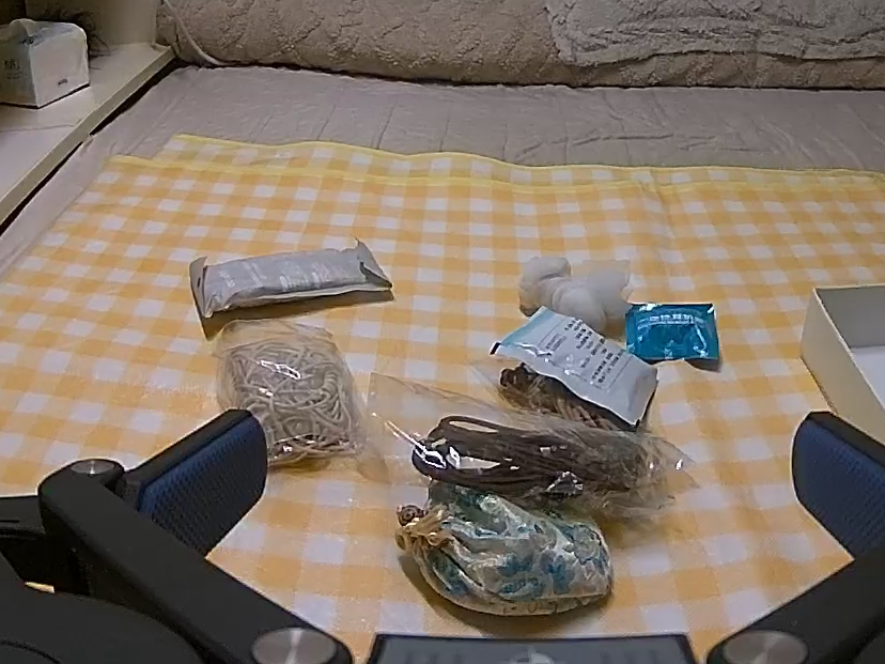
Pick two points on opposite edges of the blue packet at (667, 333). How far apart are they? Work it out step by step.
True size ~ 6.4 cm
Opposite edges: (625, 333), (717, 333)
Size in pixels = 717 - 625 = 92 px
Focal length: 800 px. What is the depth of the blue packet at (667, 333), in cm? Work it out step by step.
Distance = focal length * true size / size in pixels = 800 * 6.4 / 92 = 55.7 cm
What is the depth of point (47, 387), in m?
0.420
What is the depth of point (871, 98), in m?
1.053
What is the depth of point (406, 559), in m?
0.354
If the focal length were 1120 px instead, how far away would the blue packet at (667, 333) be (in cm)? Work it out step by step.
Distance = focal length * true size / size in pixels = 1120 * 6.4 / 92 = 77.9 cm
